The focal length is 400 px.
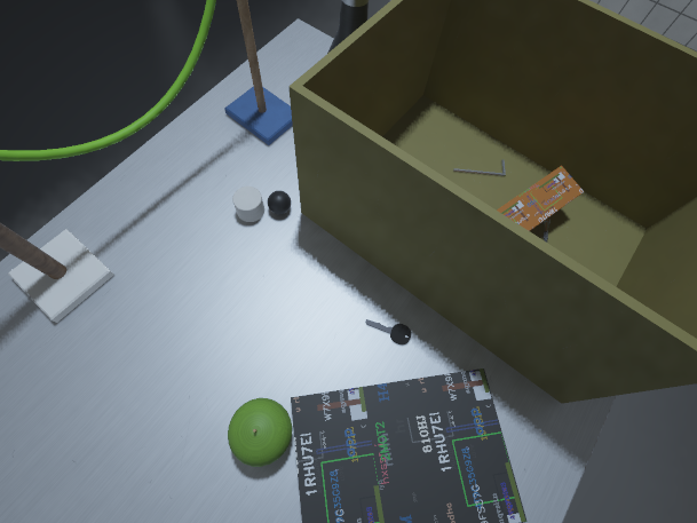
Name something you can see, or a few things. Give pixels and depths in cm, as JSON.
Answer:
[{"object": "ball", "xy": [279, 201], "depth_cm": 52.9}, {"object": "cylinder", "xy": [248, 204], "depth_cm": 52.3}, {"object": "key", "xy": [394, 331], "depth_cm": 49.6}]

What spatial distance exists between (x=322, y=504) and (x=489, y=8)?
59.2 cm

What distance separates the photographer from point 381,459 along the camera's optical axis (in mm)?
430

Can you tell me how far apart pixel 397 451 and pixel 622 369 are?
229 mm

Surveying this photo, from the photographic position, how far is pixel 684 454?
3.846ft

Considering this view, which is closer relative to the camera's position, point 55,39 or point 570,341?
point 570,341

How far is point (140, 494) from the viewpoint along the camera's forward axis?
41.5 cm

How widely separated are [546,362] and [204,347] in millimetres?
382

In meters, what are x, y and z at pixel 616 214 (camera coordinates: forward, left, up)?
(0.583, -0.383, 0.068)

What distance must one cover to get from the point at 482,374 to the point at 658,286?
20.7 cm

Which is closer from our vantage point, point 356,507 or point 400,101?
point 356,507

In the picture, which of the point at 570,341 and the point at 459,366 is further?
the point at 459,366

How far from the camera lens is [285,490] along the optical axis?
42.4 centimetres

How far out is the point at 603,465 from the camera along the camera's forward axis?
1149 mm

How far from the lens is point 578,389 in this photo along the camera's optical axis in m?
0.426

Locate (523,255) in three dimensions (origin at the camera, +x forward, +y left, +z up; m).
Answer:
(0.323, -0.139, 0.005)

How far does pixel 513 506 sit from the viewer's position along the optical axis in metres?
0.419

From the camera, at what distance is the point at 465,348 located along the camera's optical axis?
0.496m
